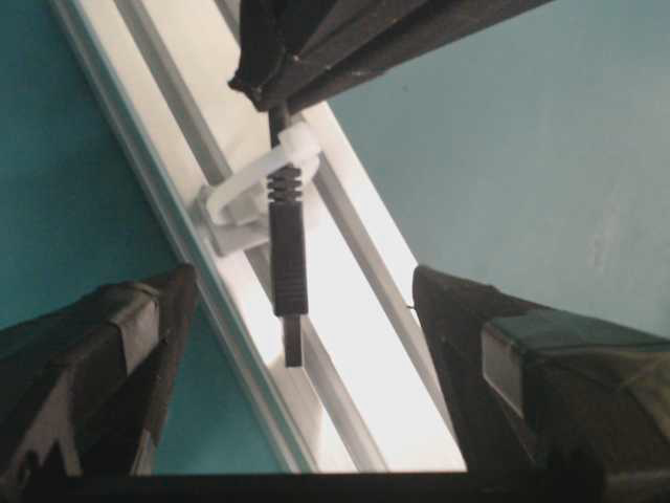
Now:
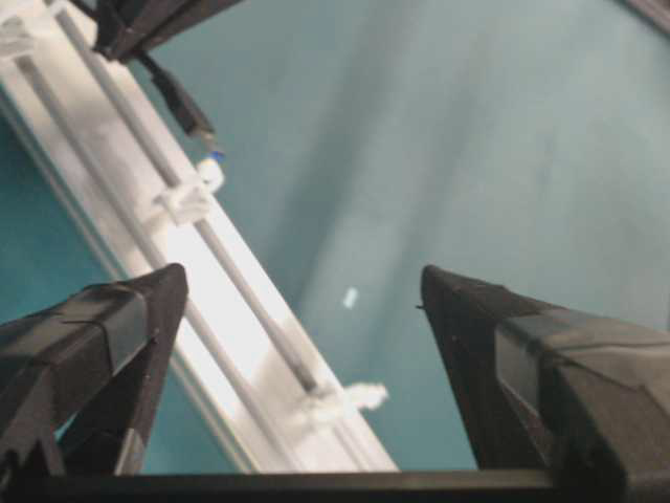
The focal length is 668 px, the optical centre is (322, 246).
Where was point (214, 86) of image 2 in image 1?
[522, 260]
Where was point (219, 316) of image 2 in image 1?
out of view
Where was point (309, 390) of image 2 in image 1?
out of view
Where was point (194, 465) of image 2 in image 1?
out of view
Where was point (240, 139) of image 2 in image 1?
hidden
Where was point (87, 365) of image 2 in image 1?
on the gripper
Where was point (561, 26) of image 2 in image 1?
out of view
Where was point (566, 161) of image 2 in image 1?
out of view
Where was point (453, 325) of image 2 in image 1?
on the gripper
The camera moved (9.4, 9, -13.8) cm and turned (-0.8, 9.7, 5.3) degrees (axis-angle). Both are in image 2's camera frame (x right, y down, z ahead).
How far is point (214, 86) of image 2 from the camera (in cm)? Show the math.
Match in image 1: (522, 260)
Lens distortion: small
Without the rotation = (522, 260) rotated by (0.8, -9.7, -5.3) degrees = (404, 238)
Shift in x = 404 - 214 = 190 px
Pixels from centre = 404 - 322 = 82 px
Depth = (focal length * move right - pixels from centre * move ahead) / shift = (668 * 9.4 - 82 * (-13.8)) / 190 = (6279.2 - (-1131.6)) / 190 = 7410.8 / 190 = 39.0 cm
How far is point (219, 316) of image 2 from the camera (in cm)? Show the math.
Match in image 1: out of view, so can't triangulate
Estimated depth ≈ 32.0 cm
